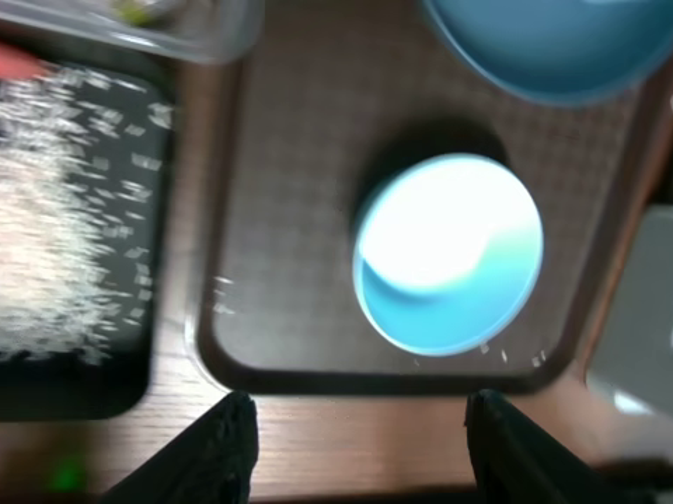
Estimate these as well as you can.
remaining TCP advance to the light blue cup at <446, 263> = 206 mm
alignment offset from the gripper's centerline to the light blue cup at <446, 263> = 61 mm to the right, 72 mm down
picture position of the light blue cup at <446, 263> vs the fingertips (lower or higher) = higher
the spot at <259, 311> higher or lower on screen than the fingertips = higher
